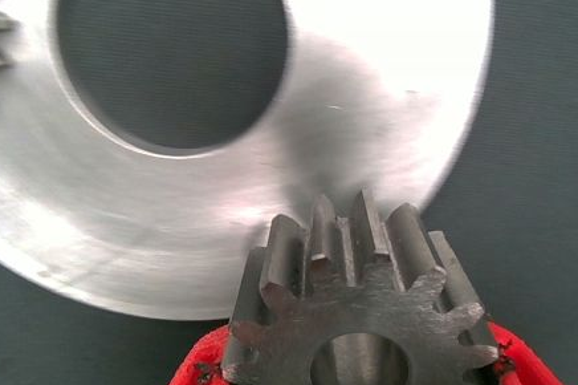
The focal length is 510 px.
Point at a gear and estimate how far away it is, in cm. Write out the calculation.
Location: (358, 380)
Opposite edges: (237, 300), (473, 369)
Size in pixels = √((473 - 237)² + (369 - 300)²) = 246 px
Real size ≈ 3.7 cm
Depth = focal length · real size / size in pixels = 510 · 3.7 / 246 = 7.7 cm
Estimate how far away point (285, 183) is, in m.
0.125
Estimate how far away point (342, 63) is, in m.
0.116
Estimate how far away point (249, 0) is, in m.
0.115
